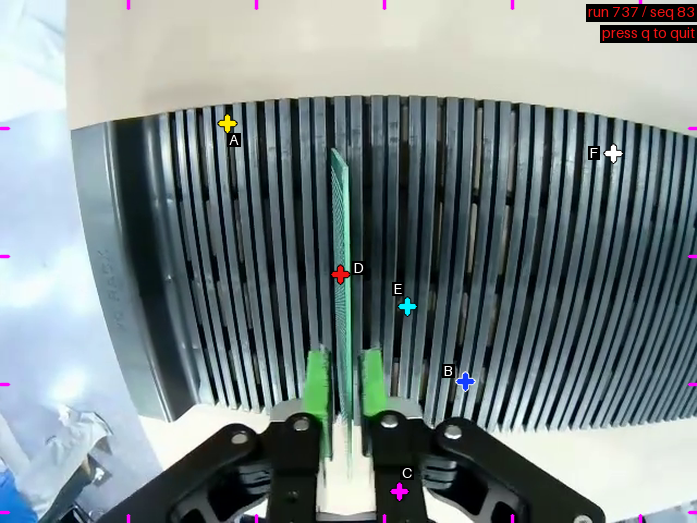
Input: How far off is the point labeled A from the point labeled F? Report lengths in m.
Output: 0.180 metres.
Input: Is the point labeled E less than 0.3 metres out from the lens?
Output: Yep.
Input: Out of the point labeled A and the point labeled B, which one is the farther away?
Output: The point labeled B.
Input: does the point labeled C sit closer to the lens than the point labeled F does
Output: Yep.
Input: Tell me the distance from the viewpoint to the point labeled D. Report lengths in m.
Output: 0.180 metres.
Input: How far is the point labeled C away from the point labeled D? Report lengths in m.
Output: 0.106 metres.
